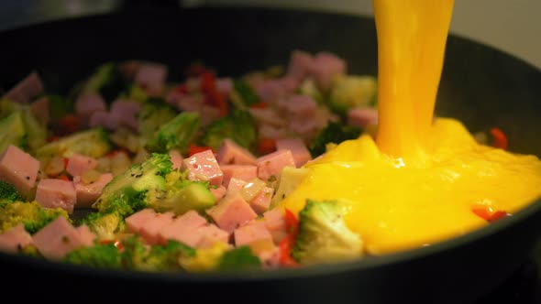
Physically, the broccoli floret near column 134, row 186 is about 1.3 inches in length.
The pink ham piece near column 58, row 239 is roughly 0.7 inches across.
The range from the camera to the pink ham piece near column 58, row 239 is 13.5 inches.
